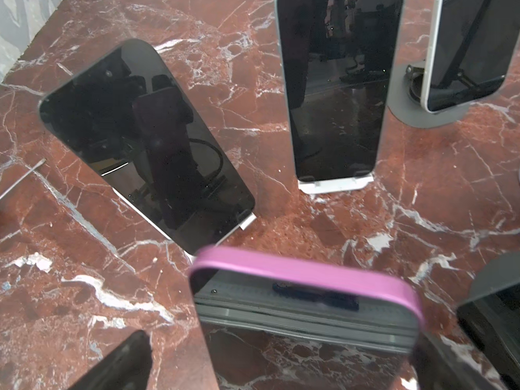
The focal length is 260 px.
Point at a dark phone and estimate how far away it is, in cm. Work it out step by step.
Position in the image: (122, 115)
Endpoints: (109, 184), (202, 120)
Size in the image = sqrt((202 - 109)**2 + (184 - 120)**2) = 113 px
Actual size ~ 7.1 cm
Distance from the camera = focal length * actual size / size in the image = 260 * 7.1 / 113 = 16.3 cm
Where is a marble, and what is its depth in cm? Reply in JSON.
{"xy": [70, 276], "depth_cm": 25.9}
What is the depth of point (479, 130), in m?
0.256
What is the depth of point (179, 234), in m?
0.211
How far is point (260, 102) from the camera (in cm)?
30.5
